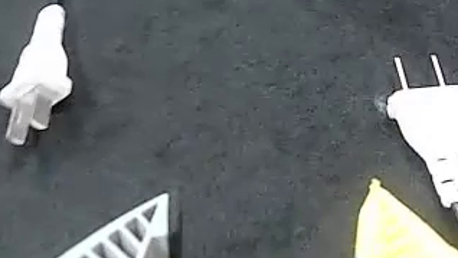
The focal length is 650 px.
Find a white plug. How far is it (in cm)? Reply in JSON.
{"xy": [41, 82], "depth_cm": 21.1}
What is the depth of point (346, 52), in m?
0.230
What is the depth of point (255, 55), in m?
0.230
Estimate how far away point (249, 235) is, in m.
0.201
